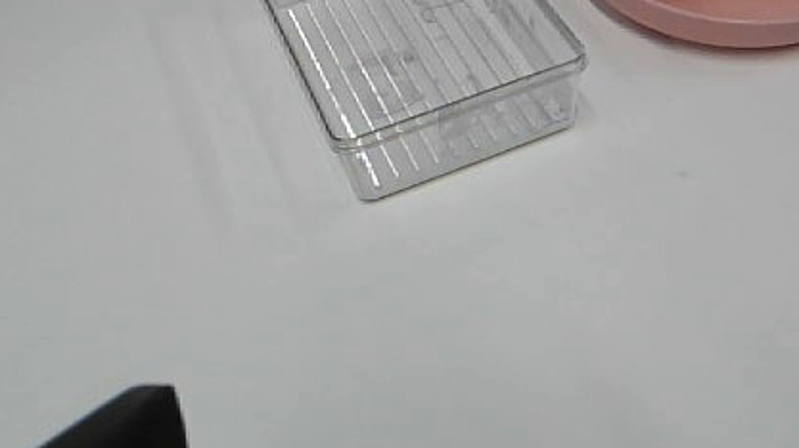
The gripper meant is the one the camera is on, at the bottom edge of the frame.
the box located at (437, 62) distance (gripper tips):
17.2 in
